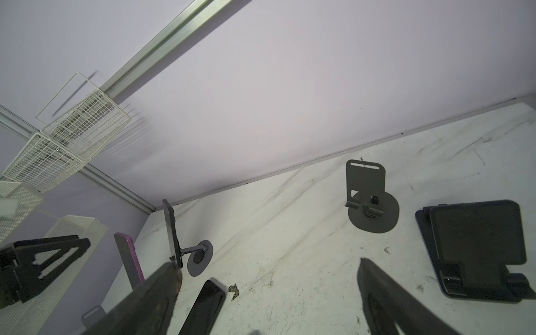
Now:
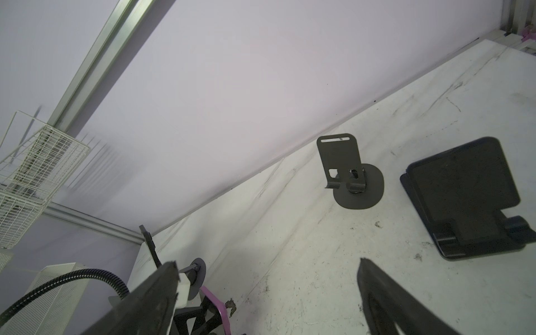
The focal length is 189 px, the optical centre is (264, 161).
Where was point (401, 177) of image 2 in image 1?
[417, 212]
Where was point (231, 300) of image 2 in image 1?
[235, 285]
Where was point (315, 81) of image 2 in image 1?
[350, 104]
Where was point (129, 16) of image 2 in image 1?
[200, 13]
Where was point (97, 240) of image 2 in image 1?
[111, 201]
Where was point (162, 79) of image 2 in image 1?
[211, 71]
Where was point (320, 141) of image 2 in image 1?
[349, 164]
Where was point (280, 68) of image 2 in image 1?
[322, 85]
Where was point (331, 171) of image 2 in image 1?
[352, 192]
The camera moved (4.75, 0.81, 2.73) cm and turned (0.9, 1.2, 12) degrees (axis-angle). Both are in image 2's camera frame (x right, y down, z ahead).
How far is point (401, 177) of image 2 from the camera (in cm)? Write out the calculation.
In image 1: (417, 212)
Lens distortion: small
Corrected for the turn = (417, 212) rotated by (-0.9, -1.2, -12) degrees = (418, 182)
Parallax in x = 418 - 401 = 17 px
Pixels from centre = 418 - 264 = 154 px
Depth = (focal length × move right - pixels from centre × move ahead) / parallax = (189 × 4.75 - 154 × 2.73) / 17 = (897.75 - 420.42) / 17 = 477.33 / 17 = 28.1 cm
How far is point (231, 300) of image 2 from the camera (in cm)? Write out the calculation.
In image 1: (235, 285)
Lens distortion: small, but non-square pixels can throw off triangulation
Estimated depth ≈ 36.9 cm
